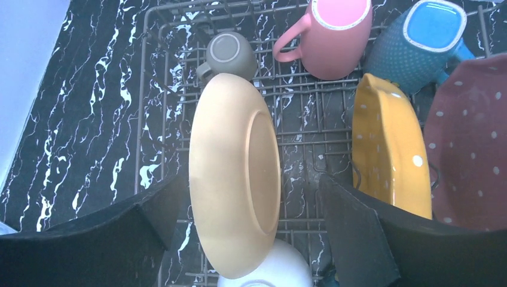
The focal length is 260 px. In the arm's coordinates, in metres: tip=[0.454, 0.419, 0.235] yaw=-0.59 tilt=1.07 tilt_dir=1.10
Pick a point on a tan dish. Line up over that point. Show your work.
Tan dish: pixel (235, 159)
Going straight down, the gripper lands at: (277, 186)
Gap right in the image ~ -0.018 m
Gap up in the image ~ 0.016 m
Image right, in the arm's axes = (cos(yaw), sin(yaw)) = (cos(-0.59), sin(-0.59)) = (0.831, -0.556)
Image up, in the arm's axes = (-sin(yaw), cos(yaw)) = (0.556, 0.831)
Move = gap right * image right + gap up * image up = -0.018 * (0.831, -0.556) + 0.016 * (0.556, 0.831) = (-0.006, 0.023) m
Target = tip + move = (0.454, 0.419) + (-0.006, 0.023) = (0.448, 0.442) m
Length of the move = sqrt((-0.006)**2 + 0.023**2) = 0.024 m
Lined up already (within 0.02 m)? 0.024 >= 0.02, so no
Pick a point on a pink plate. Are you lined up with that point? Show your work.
Pink plate: pixel (465, 128)
Going straight down, the gripper lands at: (277, 186)
Gap right in the image ~ 0.185 m
Gap up in the image ~ 0.053 m
Image right, in the arm's axes = (cos(yaw), sin(yaw)) = (cos(-0.59), sin(-0.59)) = (0.831, -0.556)
Image up, in the arm's axes = (-sin(yaw), cos(yaw)) = (0.556, 0.831)
Move = gap right * image right + gap up * image up = 0.185 * (0.831, -0.556) + 0.053 * (0.556, 0.831) = (0.183, -0.059) m
Target = tip + move = (0.454, 0.419) + (0.183, -0.059) = (0.637, 0.360) m
Length of the move = sqrt(0.183**2 + (-0.059)**2) = 0.192 m
Lined up (within 0.02 m)? 0.192 >= 0.02, so no
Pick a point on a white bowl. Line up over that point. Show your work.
White bowl: pixel (284, 271)
Going straight down, the gripper lands at: (277, 186)
Gap right in the image ~ 0.002 m
Gap up in the image ~ -0.091 m
Image right, in the arm's axes = (cos(yaw), sin(yaw)) = (cos(-0.59), sin(-0.59)) = (0.831, -0.556)
Image up, in the arm's axes = (-sin(yaw), cos(yaw)) = (0.556, 0.831)
Move = gap right * image right + gap up * image up = 0.002 * (0.831, -0.556) + (-0.091) * (0.556, 0.831) = (-0.049, -0.077) m
Target = tip + move = (0.454, 0.419) + (-0.049, -0.077) = (0.405, 0.342) m
Length of the move = sqrt((-0.049)**2 + (-0.077)**2) = 0.091 m
Lined up already (within 0.02 m)? 0.091 >= 0.02, so no
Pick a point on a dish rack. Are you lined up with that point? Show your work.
Dish rack: pixel (310, 103)
Going straight down, the gripper lands at: (277, 186)
Gap right in the image ~ 0.041 m
Gap up in the image ~ 0.117 m
Image right, in the arm's axes = (cos(yaw), sin(yaw)) = (cos(-0.59), sin(-0.59)) = (0.831, -0.556)
Image up, in the arm's axes = (-sin(yaw), cos(yaw)) = (0.556, 0.831)
Move = gap right * image right + gap up * image up = 0.041 * (0.831, -0.556) + 0.117 * (0.556, 0.831) = (0.099, 0.074) m
Target = tip + move = (0.454, 0.419) + (0.099, 0.074) = (0.553, 0.493) m
Length of the move = sqrt(0.099**2 + 0.074**2) = 0.124 m
Lined up (within 0.02 m)? 0.124 >= 0.02, so no
